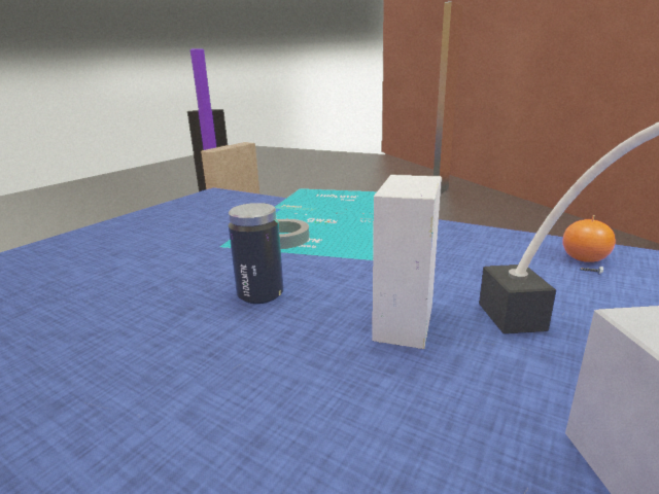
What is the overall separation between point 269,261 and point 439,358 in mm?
246

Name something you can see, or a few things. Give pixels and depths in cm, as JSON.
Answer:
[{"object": "jar", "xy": [255, 252], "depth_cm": 55.1}, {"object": "box", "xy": [405, 258], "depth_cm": 44.6}]

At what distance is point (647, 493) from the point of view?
27.8cm

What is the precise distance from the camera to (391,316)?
0.477m

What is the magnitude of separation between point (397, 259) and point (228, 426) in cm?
23.3

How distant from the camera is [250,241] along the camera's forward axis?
0.544 metres

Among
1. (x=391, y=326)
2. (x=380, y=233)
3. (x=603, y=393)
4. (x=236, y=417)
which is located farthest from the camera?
(x=391, y=326)

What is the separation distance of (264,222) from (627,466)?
0.423 meters

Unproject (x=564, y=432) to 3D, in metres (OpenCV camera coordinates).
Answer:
(0.201, 0.159, 0.366)

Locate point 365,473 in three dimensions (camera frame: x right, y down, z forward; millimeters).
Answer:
(28, 178, 332)

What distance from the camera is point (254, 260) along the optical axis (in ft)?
1.820

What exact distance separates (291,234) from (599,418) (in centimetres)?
55.1

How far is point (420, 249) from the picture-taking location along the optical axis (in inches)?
17.22

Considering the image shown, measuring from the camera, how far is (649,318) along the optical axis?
303 mm

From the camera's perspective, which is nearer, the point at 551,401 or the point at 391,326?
the point at 551,401

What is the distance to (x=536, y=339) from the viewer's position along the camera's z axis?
49.4 centimetres

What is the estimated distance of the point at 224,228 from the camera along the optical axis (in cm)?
88.7

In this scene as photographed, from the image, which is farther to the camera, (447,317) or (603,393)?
(447,317)
